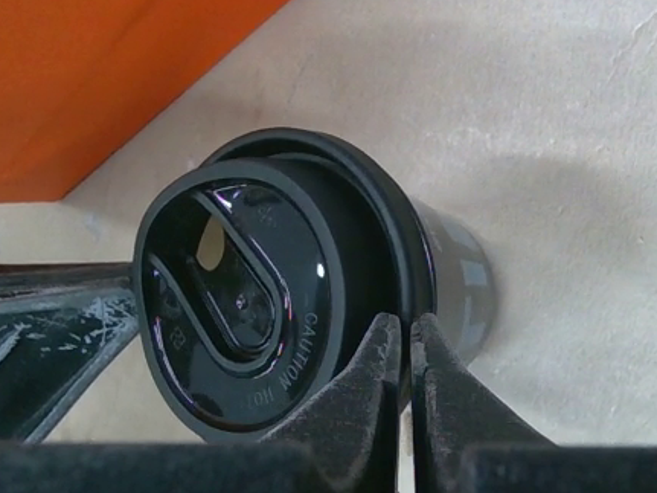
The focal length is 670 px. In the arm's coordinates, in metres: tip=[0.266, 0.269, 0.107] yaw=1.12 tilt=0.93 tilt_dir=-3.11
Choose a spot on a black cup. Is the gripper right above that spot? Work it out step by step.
Black cup: at (290, 248)
Where the gripper would land: (557, 276)
Gap right in the picture ~ -0.028 m
Gap up in the picture ~ 0.017 m
Picture right, in the arm's axes = (cos(yaw), sin(yaw)) = (cos(1.12), sin(1.12)) = (0.436, 0.900)
Picture up, in the arm's axes = (-sin(yaw), cos(yaw)) = (-0.900, 0.436)
Move = gap right * picture right + gap up * picture up = -0.028 * (0.436, 0.900) + 0.017 * (-0.900, 0.436) = (-0.028, -0.018) m
Goal = tip + move = (0.266, 0.269) + (-0.028, -0.018) = (0.238, 0.251) m
Length of the move = sqrt((-0.028)**2 + (-0.018)**2) = 0.033 m
Lined up (within 0.02 m)? 0.033 >= 0.02, so no
